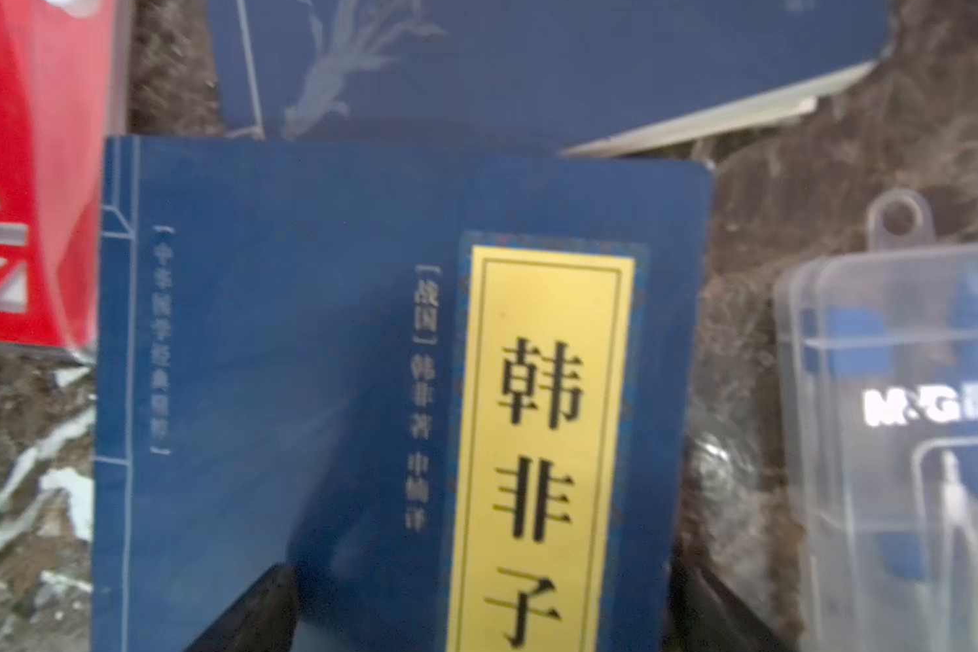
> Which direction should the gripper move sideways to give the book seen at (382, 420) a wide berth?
right
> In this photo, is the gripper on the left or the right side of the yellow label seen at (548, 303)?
left
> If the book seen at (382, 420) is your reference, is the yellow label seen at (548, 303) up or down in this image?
up
